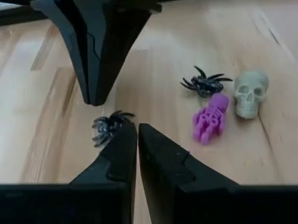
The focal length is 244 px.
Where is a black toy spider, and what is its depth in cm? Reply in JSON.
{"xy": [110, 126], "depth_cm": 16.4}
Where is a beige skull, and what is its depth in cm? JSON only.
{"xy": [250, 92], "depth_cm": 14.6}
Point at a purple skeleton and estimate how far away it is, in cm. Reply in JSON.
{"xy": [210, 117], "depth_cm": 14.5}
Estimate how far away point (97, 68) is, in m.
0.159
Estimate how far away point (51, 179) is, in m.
0.149
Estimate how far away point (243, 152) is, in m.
0.136
